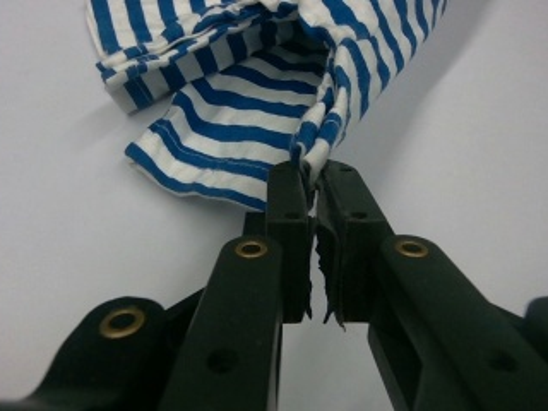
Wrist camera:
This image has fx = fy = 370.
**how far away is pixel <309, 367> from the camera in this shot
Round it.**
0.13 m

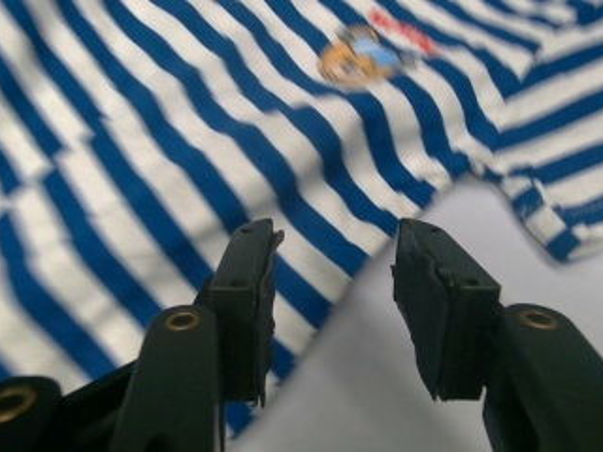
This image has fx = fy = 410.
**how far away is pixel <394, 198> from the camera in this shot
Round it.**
0.13 m

